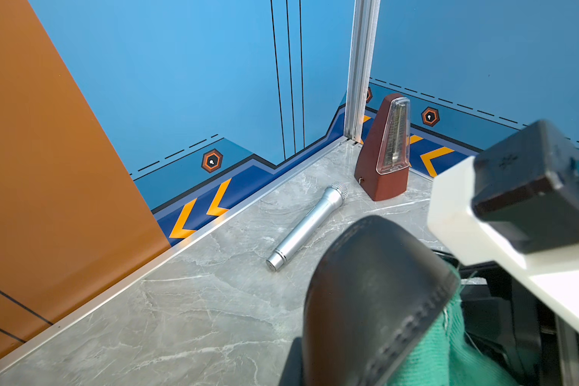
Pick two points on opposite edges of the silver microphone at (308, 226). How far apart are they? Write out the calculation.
Physical span ≈ 23.6 cm
Endpoints: (272, 269), (345, 183)
Apparent span = sqrt((345 - 272)^2 + (269 - 183)^2) = 113 px
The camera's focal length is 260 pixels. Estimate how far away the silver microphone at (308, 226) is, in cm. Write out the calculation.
Depth = focal length * physical span / apparent span = 260 * 23.6 / 113 = 54.3 cm
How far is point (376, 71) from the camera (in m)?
0.690
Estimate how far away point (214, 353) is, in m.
0.371
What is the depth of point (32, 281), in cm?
37.0
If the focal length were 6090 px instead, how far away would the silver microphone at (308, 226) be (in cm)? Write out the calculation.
Depth = focal length * physical span / apparent span = 6090 * 23.6 / 113 = 1271.9 cm
